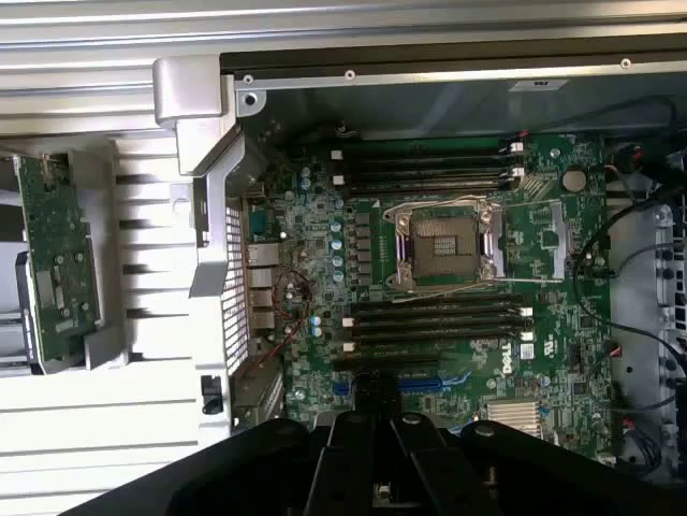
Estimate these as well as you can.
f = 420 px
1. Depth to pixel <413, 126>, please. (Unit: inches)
~13.0 in
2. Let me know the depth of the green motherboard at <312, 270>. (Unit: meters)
~0.357 m
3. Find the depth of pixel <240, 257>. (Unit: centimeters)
~31.7 cm
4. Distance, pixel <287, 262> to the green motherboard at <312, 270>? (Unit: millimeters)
~23 mm
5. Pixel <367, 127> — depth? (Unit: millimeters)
~324 mm
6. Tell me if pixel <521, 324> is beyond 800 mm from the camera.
no
